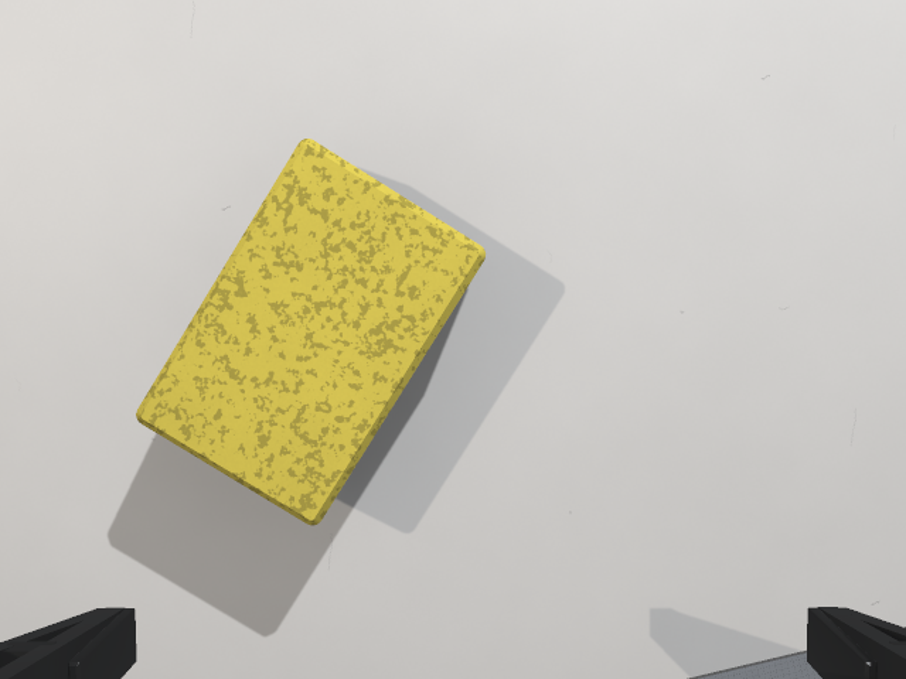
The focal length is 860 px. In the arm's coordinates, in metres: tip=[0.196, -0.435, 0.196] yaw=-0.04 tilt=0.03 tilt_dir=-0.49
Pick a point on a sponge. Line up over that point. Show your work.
Sponge: at (310, 333)
Going straight down, the gripper lands at: (455, 441)
Offset right in the picture: about -0.038 m
Offset up in the picture: about 0.035 m
Picture right, in the arm's axes = (cos(yaw), sin(yaw)) = (cos(-0.04), sin(-0.04)) = (0.999, -0.040)
Picture up, in the arm's axes = (-sin(yaw), cos(yaw)) = (0.040, 0.999)
Move = offset right * picture right + offset up * picture up = -0.038 * (0.999, -0.040) + 0.035 * (0.040, 0.999) = (-0.037, 0.036) m
Target = tip + move = (0.196, -0.435) + (-0.037, 0.036) = (0.159, -0.399) m
Distance to move = sqrt((-0.037)^2 + 0.036^2) = 0.052 m
Already lined up (within 0.02 m)? 0.052 >= 0.02, so no
